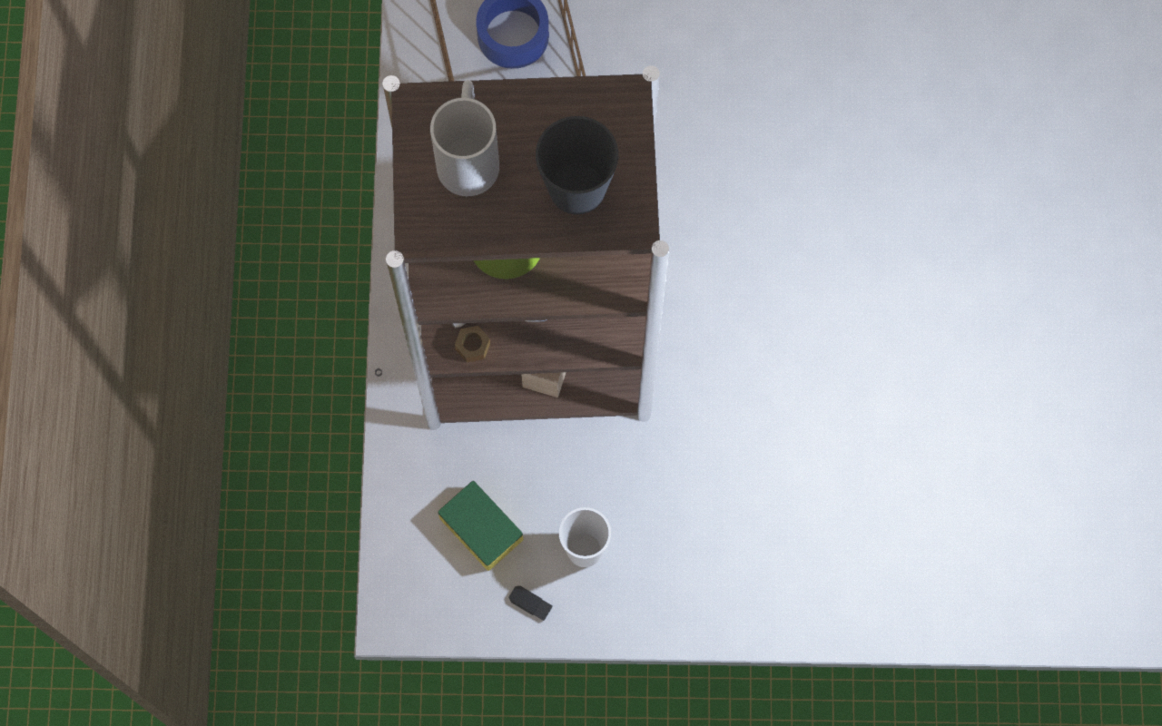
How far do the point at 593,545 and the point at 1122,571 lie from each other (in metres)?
0.699

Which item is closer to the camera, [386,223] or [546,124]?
[546,124]

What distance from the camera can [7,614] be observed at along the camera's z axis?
401.6 cm

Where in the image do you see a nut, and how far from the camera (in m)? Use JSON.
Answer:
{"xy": [472, 333], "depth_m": 2.912}

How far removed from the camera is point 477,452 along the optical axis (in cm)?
313.3

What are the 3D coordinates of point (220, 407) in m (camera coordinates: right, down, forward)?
(-0.625, 0.078, 4.054)

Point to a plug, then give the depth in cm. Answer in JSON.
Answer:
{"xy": [530, 603], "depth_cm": 306.5}

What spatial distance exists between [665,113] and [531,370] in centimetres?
53.3

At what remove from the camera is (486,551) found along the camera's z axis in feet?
10.024

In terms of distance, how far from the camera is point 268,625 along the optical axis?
13.157ft

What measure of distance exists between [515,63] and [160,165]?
577mm

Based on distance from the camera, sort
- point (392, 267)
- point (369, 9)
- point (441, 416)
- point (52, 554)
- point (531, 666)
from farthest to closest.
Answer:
point (369, 9), point (531, 666), point (441, 416), point (52, 554), point (392, 267)

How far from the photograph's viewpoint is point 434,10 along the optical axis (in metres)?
3.276

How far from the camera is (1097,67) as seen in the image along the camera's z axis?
328.7cm

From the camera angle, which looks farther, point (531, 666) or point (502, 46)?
point (531, 666)

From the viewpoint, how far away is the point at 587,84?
2.537m

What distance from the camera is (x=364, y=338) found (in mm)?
4153

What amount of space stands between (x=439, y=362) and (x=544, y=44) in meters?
0.580

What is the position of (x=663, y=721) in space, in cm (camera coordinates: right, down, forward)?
(13.9, 60.7, 396.5)
